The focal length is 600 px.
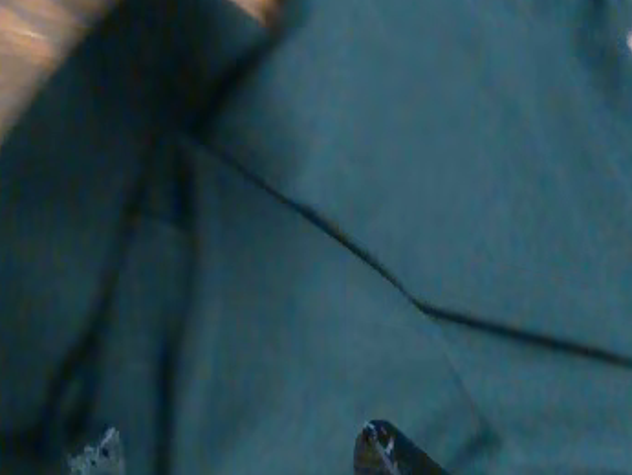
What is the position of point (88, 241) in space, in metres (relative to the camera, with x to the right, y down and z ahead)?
(-0.080, 0.001, 0.200)

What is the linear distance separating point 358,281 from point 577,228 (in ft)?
0.459

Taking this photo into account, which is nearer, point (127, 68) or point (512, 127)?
point (127, 68)

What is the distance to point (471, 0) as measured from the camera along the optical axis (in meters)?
0.302

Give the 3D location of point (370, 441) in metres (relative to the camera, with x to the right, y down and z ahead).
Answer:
(0.008, 0.030, 0.088)

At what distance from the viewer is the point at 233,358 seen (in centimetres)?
22.5

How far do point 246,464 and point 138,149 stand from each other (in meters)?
0.125

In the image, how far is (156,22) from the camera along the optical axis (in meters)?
0.219

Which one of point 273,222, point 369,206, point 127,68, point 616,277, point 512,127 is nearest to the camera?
point 127,68

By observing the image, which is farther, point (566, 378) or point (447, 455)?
point (566, 378)

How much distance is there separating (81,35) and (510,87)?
20.9cm

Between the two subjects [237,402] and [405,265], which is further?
[405,265]

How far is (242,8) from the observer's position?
9.36 inches

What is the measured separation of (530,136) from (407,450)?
26.6cm

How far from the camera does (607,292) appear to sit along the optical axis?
1.103ft

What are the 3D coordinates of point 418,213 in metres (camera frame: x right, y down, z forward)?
(0.045, -0.011, 0.276)

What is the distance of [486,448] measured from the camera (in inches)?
11.26

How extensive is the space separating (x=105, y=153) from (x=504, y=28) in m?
0.213

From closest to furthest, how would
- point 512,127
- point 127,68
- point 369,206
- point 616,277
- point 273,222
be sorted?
point 127,68
point 273,222
point 369,206
point 512,127
point 616,277

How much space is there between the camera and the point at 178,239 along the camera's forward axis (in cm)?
21.7

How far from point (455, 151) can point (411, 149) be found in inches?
1.02

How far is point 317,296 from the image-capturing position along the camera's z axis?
246mm

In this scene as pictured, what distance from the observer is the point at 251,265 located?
0.762 feet
